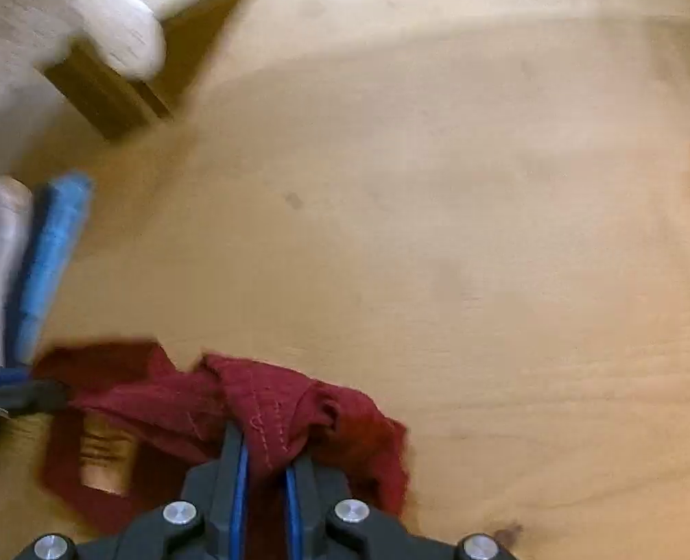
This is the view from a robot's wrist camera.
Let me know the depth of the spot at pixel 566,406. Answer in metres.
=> 0.131 metres
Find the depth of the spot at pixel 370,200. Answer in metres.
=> 0.215 metres
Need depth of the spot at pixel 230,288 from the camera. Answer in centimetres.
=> 21.4 centimetres
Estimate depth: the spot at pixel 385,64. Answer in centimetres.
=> 28.4 centimetres
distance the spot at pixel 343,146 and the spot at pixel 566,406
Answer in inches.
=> 7.3 inches
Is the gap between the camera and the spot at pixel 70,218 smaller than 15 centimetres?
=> No
